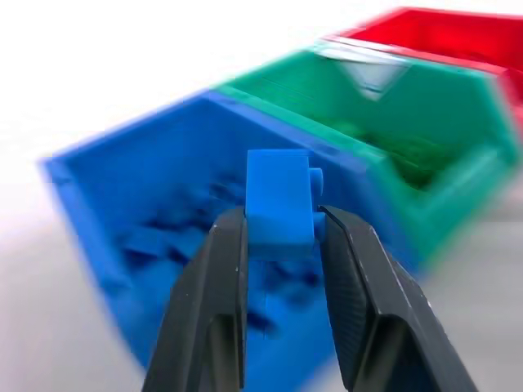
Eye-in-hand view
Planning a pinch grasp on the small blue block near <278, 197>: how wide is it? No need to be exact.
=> 2 cm.
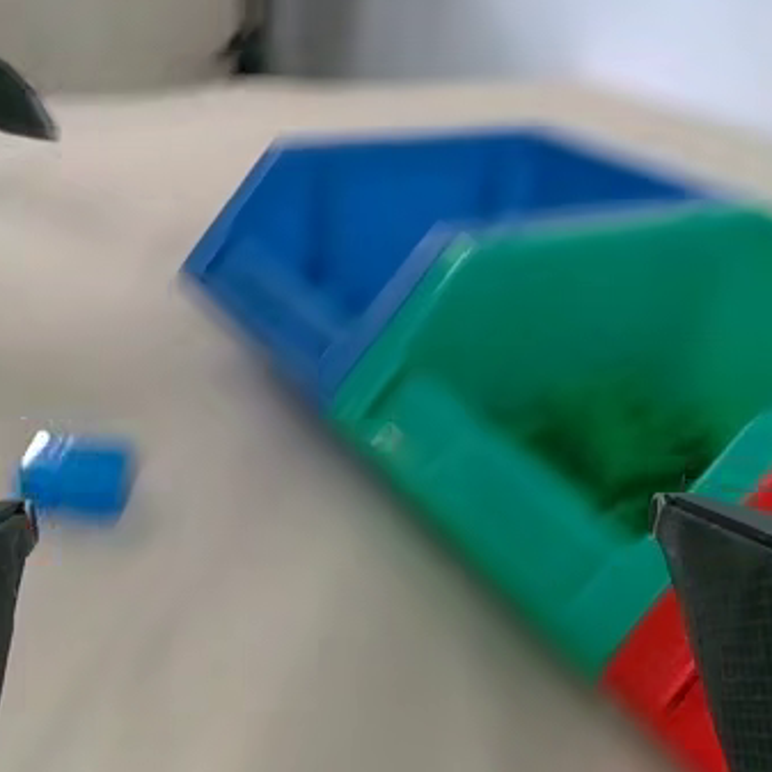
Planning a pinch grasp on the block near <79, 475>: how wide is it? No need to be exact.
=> 3 cm.
